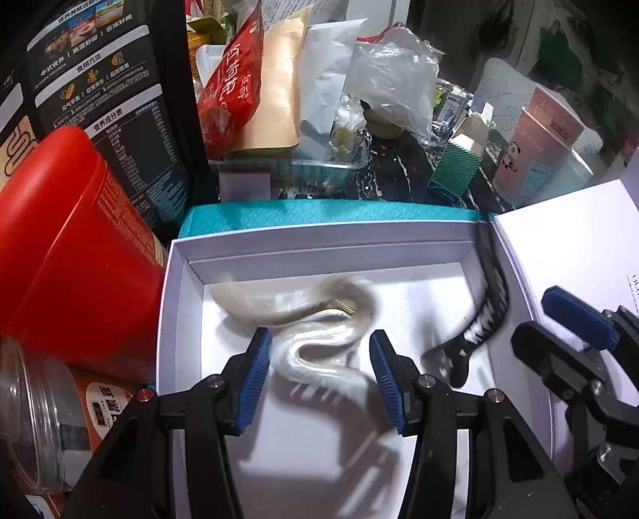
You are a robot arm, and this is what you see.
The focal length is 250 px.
**I'd like to know the distance between the point at 147,176 and the point at 392,402. Measure in m. Number only.**
0.198

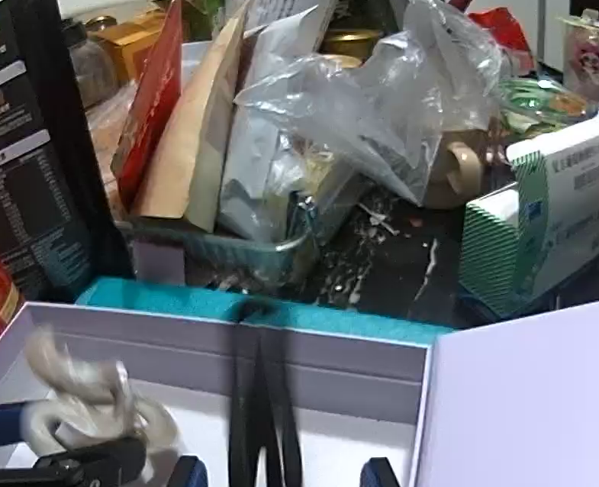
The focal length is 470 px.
**I'd like to know the distance between the point at 130,440 and the point at 553,326. Measure in m. Number only.**
0.168

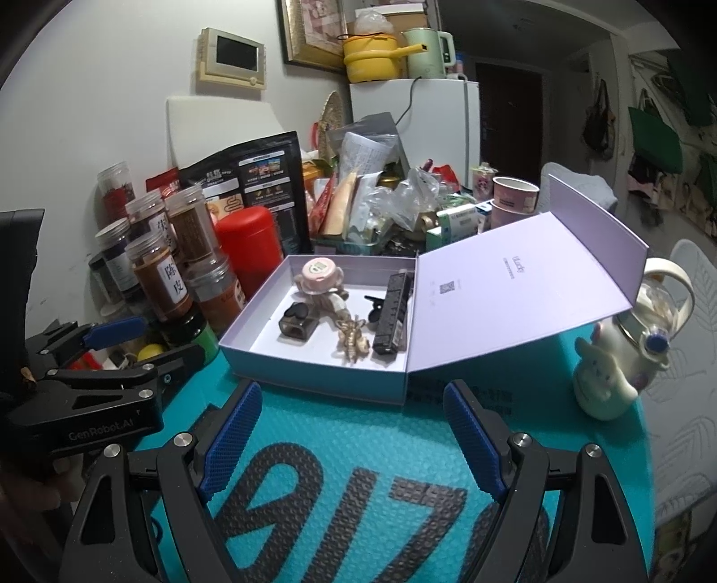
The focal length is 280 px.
**I'd like to know the distance between the point at 157,232 and the point at 304,473. Measure in m. Number only.**
0.331

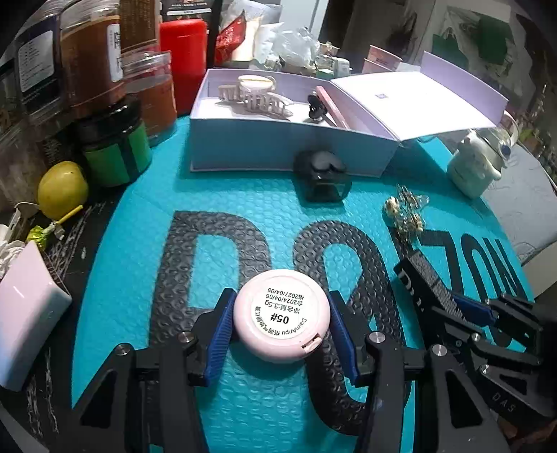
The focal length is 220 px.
**I'd like to know the distance between the point at 449,269 and the point at 287,146. Measure in m. Number only.**
0.216

